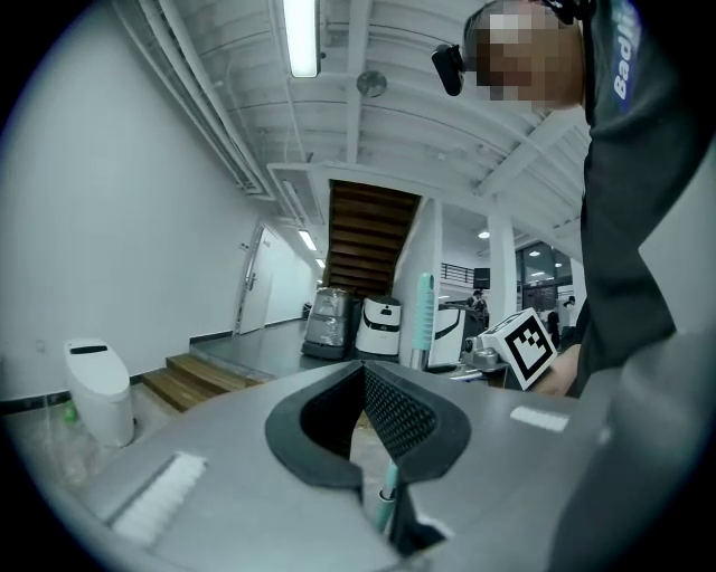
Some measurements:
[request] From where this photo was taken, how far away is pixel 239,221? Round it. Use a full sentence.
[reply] The picture puts pixel 239,221 at a depth of 2.2 m.
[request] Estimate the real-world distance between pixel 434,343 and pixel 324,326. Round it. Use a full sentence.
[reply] A straight line from pixel 434,343 to pixel 324,326 would be 1.5 m long.
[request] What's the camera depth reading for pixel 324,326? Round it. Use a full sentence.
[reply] Looking through the camera, pixel 324,326 is about 2.4 m away.
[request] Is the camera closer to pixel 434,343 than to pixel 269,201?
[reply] yes
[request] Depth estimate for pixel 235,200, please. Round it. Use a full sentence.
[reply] In this image, the depth of pixel 235,200 is roughly 1.9 m.
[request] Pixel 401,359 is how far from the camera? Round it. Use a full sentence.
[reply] Pixel 401,359 is at a depth of 2.2 m.
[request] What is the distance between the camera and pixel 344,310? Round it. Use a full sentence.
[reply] The z-distance from the camera to pixel 344,310 is 2.5 m.
